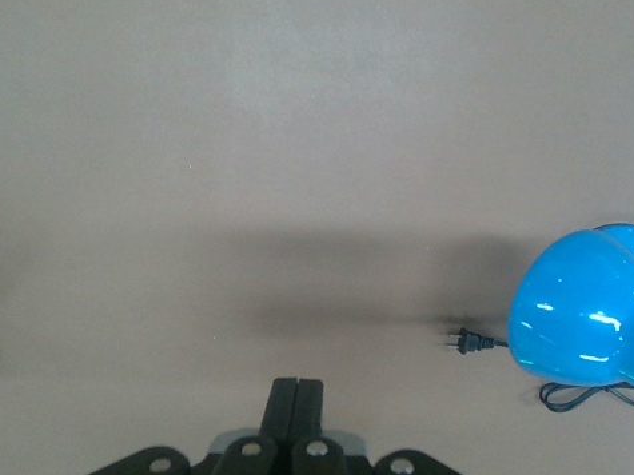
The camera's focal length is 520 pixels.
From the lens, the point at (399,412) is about 596 mm away.
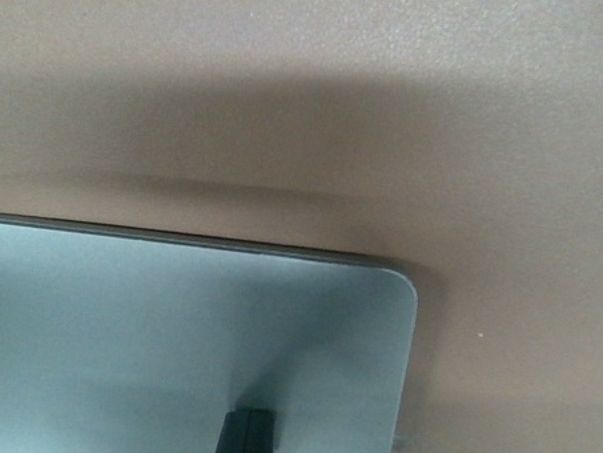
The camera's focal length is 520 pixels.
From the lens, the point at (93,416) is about 159 mm away.
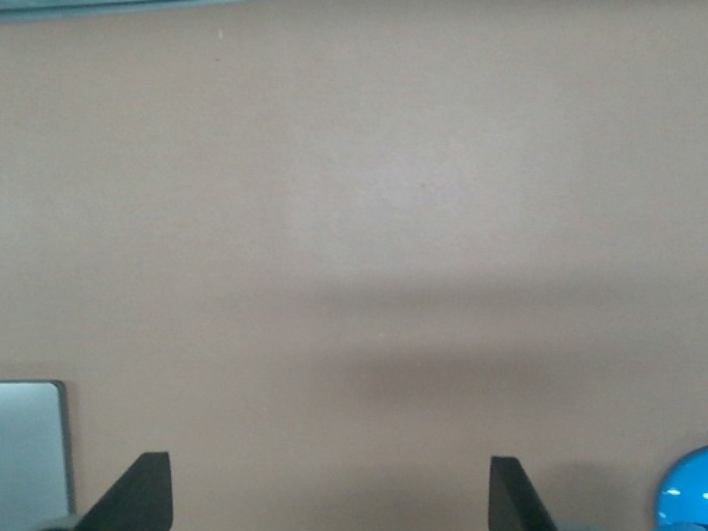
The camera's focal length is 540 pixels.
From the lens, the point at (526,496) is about 122 mm away.
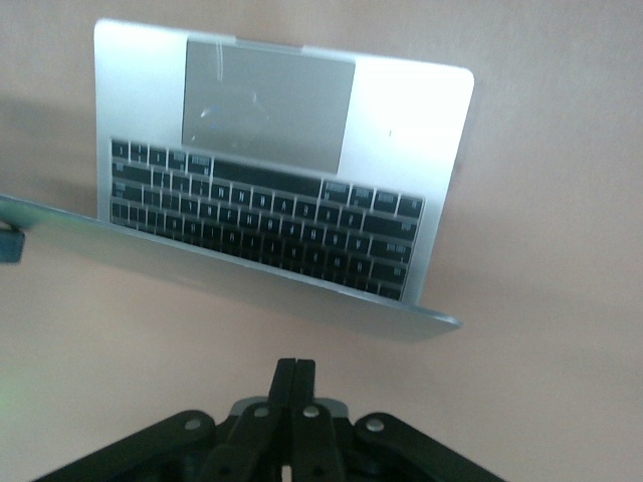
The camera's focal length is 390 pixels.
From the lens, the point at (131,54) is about 317 mm away.
